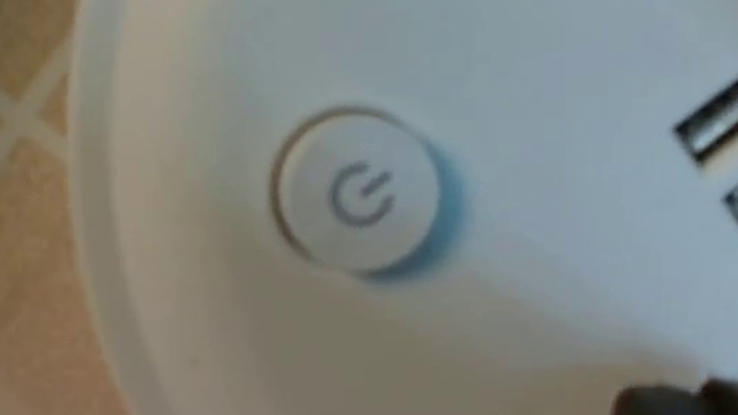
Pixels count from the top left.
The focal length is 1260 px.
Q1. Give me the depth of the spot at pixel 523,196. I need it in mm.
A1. Somewhere near 123 mm.

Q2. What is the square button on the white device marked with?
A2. The button is round, not square, and it is marked with a power symbol.

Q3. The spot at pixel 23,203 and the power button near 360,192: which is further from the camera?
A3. Looks like the spot at pixel 23,203.

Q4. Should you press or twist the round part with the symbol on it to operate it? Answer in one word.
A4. Press

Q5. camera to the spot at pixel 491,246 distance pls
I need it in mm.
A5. About 124 mm from the camera.

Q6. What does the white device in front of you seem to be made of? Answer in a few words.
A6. Smooth, hard plastic

